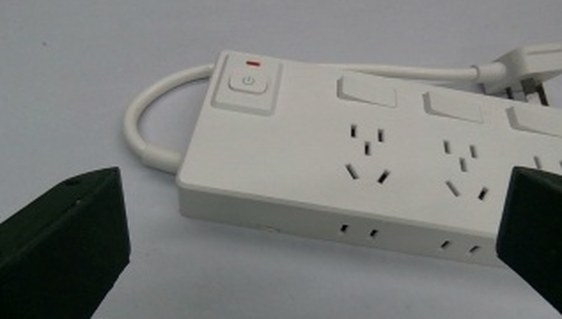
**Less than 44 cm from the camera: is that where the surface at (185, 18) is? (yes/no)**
Yes

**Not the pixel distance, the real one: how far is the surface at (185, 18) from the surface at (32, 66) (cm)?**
9.3 cm

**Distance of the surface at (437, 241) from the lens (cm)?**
15.9 cm

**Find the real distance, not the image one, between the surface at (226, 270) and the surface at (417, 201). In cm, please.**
8.4 cm

